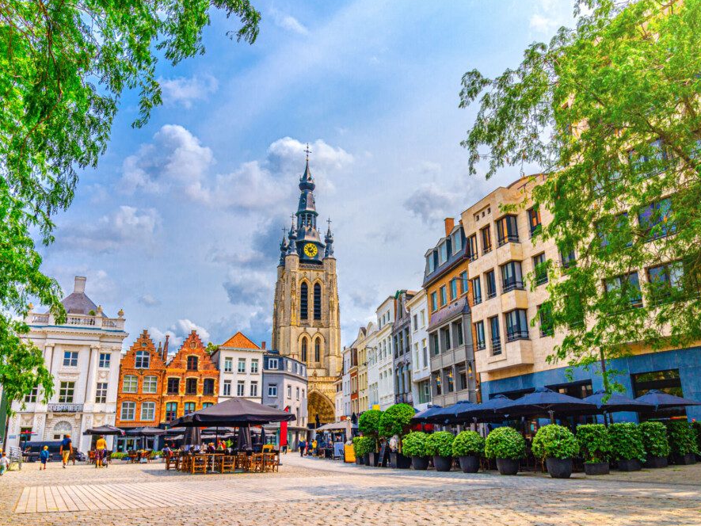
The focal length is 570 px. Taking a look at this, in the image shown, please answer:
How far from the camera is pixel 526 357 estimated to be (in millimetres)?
28951

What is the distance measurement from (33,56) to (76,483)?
55.9ft

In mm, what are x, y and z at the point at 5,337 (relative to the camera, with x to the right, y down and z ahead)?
(-5882, 1268, 9896)

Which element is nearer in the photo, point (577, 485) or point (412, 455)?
point (577, 485)

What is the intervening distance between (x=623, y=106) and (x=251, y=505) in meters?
10.3

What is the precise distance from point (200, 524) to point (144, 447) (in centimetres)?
5326

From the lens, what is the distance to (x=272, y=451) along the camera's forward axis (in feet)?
76.5

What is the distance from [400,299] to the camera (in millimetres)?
49920

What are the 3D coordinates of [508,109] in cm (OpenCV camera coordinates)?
(386, -374, 1383)

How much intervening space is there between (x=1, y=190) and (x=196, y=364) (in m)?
56.9

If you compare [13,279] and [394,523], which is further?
[13,279]

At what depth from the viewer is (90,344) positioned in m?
56.1

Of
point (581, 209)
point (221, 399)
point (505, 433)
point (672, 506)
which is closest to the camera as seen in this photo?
point (672, 506)

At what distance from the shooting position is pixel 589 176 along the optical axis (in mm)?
12822

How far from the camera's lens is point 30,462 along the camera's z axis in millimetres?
45699

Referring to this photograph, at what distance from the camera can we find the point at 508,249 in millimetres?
30249

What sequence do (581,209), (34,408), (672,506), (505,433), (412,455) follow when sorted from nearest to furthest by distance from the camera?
(672,506), (581,209), (505,433), (412,455), (34,408)

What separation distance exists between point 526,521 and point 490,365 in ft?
80.2

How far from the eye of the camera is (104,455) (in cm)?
3410

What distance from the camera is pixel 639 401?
62.2 feet

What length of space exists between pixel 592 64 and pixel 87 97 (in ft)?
33.4

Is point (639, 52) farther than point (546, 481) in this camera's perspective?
No

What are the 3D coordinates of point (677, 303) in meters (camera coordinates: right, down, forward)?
(7.66, 0.94, 13.12)
